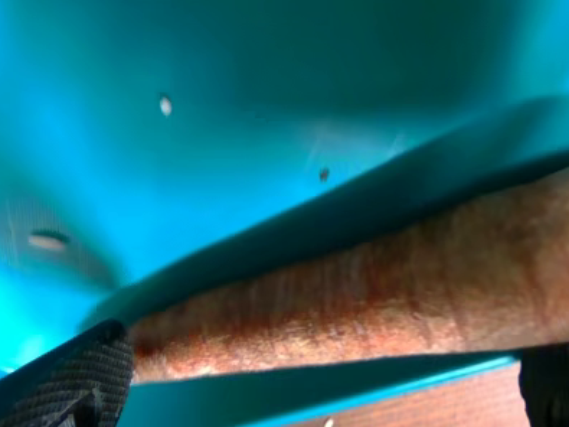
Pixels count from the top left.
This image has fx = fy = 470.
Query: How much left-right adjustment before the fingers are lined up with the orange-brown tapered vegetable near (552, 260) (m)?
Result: Something like 0.034 m right.
